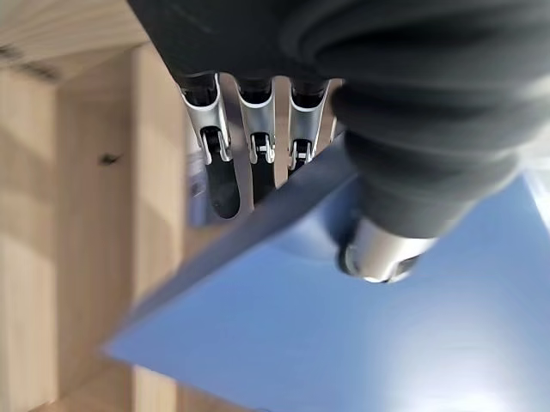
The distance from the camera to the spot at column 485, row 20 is 37 mm.
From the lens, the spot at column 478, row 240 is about 108 mm away.
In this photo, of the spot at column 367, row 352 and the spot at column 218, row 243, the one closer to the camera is the spot at column 218, row 243.
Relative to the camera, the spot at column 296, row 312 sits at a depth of 124 mm.
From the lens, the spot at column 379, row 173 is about 66 mm away.
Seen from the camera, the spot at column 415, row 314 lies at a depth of 133 mm.
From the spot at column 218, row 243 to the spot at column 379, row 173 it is 82 mm.
